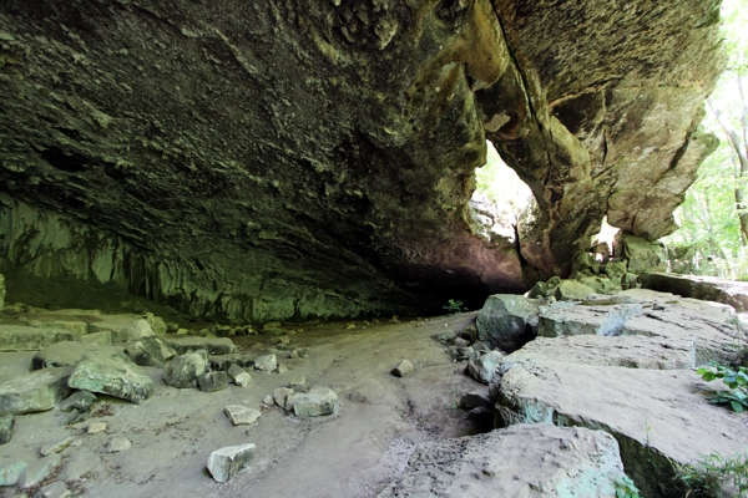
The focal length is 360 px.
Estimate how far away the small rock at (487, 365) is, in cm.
303.7
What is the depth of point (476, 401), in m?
2.535
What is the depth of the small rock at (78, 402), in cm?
226.6
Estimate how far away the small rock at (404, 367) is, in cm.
345.6
